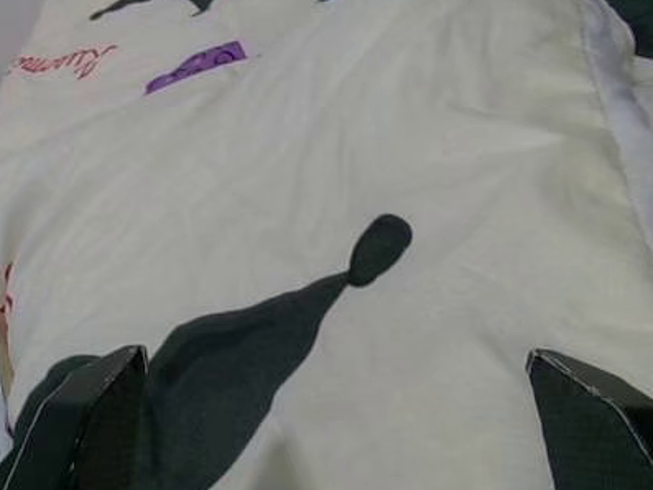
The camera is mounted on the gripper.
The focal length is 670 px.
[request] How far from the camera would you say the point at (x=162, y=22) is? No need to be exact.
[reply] around 62 centimeters
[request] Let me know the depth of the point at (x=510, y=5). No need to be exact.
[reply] around 21 centimeters
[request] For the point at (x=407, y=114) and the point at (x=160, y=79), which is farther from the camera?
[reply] the point at (x=160, y=79)
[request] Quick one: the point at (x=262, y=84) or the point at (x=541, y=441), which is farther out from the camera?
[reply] the point at (x=262, y=84)
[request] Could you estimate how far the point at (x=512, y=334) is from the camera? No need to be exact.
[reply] around 14 centimeters
